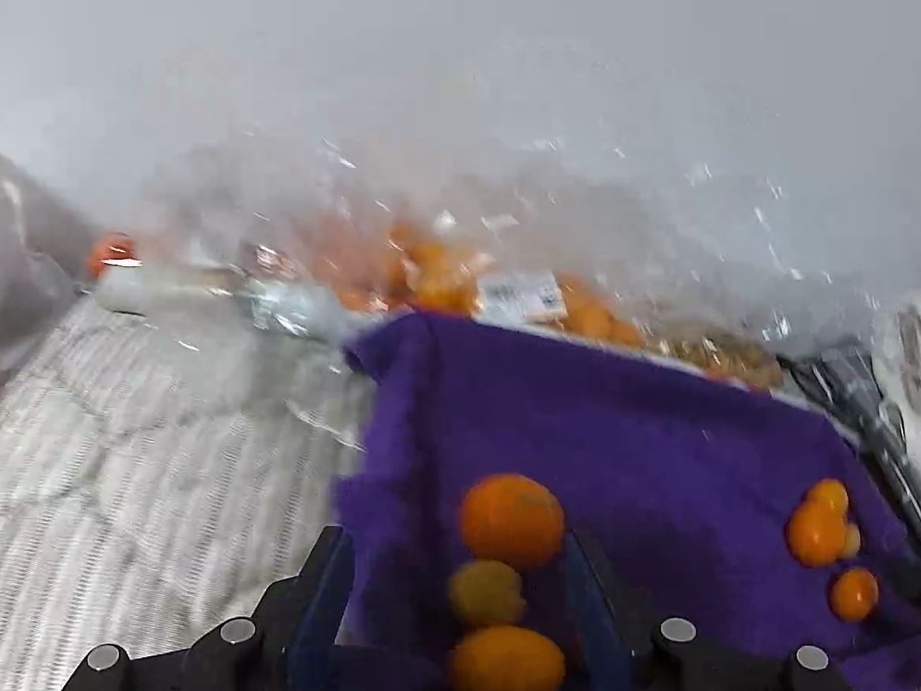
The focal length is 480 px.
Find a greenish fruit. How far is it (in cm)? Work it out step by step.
Position in the image: (486, 591)
Opposite edges: (448, 597), (521, 589)
Size in pixels = sqrt((521 - 448)**2 + (597 - 589)**2) = 73 px
Actual size ~ 2.5 cm
Depth = focal length * actual size / size in pixels = 480 * 2.5 / 73 = 16.4 cm
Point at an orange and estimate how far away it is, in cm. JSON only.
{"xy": [511, 519], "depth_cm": 17.3}
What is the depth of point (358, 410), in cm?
24.5
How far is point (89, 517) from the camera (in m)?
0.157
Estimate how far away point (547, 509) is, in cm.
18.1
